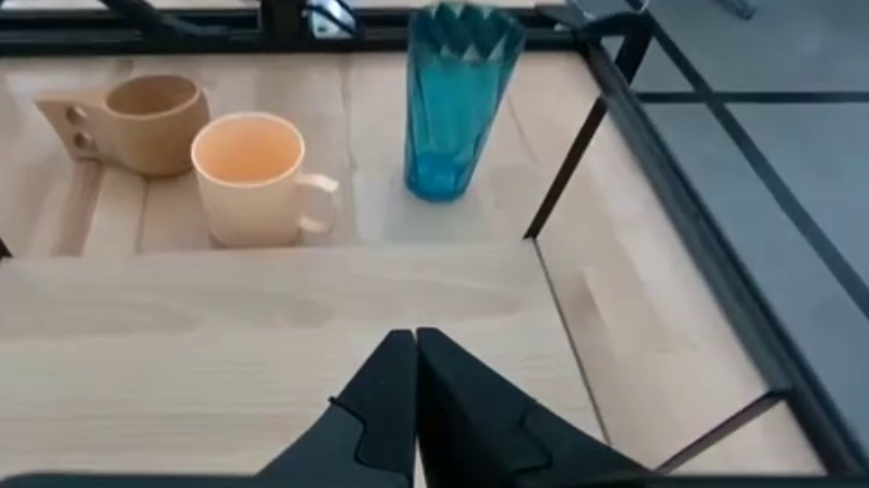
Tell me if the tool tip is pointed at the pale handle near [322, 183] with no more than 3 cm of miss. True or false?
False.
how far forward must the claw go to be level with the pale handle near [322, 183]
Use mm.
Still 337 mm.
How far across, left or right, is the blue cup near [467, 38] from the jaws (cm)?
Maybe 7.9 cm right.
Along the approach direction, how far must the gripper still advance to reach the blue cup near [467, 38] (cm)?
About 41.4 cm, forward only.
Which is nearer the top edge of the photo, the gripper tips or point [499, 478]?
The gripper tips are nearer the top of the photo than point [499, 478].
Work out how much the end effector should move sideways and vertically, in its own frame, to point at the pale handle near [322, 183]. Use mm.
It's 37 mm left and 52 mm down in the gripper's frame.
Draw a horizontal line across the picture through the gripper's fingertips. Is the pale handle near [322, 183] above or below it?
In the picture, the pale handle near [322, 183] is above the gripper's fingertips.
